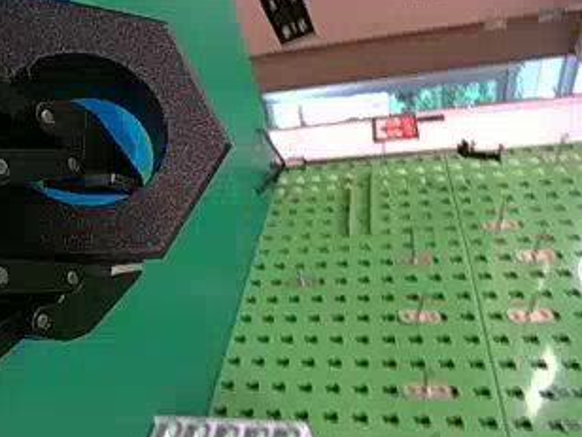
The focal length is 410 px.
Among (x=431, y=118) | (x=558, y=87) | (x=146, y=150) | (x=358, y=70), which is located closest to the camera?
(x=146, y=150)

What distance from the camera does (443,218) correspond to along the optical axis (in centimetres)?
98.0

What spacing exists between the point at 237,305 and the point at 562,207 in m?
0.783

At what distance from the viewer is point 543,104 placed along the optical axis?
1.475m

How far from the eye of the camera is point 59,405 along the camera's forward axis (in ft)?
1.406

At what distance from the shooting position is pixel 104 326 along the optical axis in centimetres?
49.9

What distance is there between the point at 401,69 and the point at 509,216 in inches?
76.06

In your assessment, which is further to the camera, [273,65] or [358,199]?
[273,65]

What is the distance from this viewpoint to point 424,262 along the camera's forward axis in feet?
2.921

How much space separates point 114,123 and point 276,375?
1.792ft

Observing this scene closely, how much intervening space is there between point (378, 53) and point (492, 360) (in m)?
2.274

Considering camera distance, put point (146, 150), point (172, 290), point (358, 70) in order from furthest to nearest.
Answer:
1. point (358, 70)
2. point (172, 290)
3. point (146, 150)

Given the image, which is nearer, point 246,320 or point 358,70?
point 246,320

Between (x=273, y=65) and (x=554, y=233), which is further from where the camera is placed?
(x=273, y=65)

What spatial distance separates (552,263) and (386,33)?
202.3 cm

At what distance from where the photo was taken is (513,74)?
11.482ft

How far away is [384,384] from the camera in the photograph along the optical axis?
0.701 metres

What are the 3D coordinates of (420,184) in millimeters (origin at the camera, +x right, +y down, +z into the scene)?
(351, -92, 1096)

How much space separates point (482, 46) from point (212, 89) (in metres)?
2.201

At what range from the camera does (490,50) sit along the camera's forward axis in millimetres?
2430

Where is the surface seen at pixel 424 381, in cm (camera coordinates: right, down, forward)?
(23.0, 28.1, 69.0)

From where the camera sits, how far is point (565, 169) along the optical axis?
101.7 centimetres

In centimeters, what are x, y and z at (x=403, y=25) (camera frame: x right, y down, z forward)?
(66.4, -113.9, 238.7)
